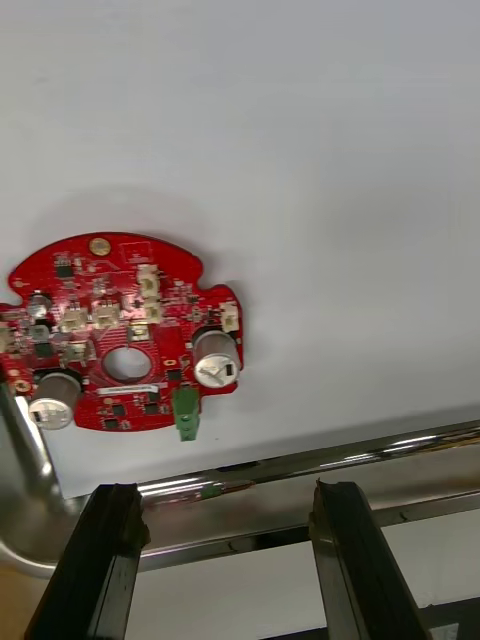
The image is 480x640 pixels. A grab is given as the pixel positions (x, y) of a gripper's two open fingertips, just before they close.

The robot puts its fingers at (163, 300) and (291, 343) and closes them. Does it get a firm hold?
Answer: No

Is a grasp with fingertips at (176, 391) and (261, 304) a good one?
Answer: Yes

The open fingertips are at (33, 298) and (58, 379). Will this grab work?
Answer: No

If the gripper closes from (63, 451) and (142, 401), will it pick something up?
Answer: No

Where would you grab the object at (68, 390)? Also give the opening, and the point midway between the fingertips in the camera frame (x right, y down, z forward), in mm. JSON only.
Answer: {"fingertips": [[23, 423], [97, 362]], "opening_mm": 44, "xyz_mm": [-66, 32, 149]}

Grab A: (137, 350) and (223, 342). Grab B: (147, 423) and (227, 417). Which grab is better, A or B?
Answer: B

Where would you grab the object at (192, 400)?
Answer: [[149, 411], [225, 404]]

